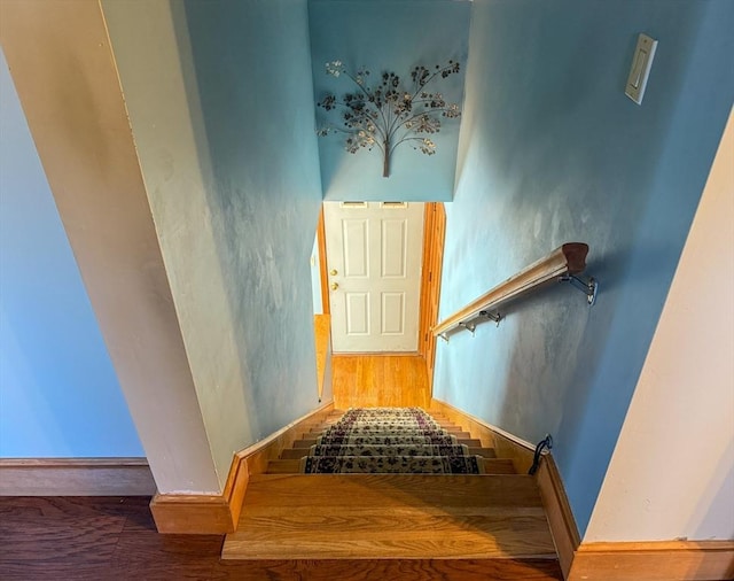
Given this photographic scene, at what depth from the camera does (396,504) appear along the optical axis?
155 centimetres

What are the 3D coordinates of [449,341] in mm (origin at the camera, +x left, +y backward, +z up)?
(-599, -3703, -373)

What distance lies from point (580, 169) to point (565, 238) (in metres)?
0.20

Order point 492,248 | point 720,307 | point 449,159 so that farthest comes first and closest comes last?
point 449,159 → point 492,248 → point 720,307

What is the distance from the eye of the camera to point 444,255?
164 inches

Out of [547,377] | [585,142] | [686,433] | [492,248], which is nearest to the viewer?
[686,433]

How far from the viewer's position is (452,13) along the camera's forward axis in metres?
2.97

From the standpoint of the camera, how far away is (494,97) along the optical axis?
2385mm

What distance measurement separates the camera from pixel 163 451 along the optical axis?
129 centimetres

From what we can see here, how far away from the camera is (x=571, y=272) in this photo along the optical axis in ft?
3.75

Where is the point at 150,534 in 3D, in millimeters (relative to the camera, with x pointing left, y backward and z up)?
(626, -1467, -706)

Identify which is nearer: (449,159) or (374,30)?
(374,30)

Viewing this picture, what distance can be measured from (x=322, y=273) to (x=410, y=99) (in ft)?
7.16

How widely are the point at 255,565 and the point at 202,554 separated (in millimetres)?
155

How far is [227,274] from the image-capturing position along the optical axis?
1355 millimetres

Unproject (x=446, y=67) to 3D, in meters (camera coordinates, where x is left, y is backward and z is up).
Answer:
(-0.49, -3.13, 1.38)

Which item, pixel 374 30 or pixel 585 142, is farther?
pixel 374 30

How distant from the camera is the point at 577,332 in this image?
4.26 feet

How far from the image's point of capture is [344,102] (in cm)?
325

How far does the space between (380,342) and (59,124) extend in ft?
16.2

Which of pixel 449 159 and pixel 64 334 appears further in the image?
pixel 449 159

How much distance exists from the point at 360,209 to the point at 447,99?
62.6 inches

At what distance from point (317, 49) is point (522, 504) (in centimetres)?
270
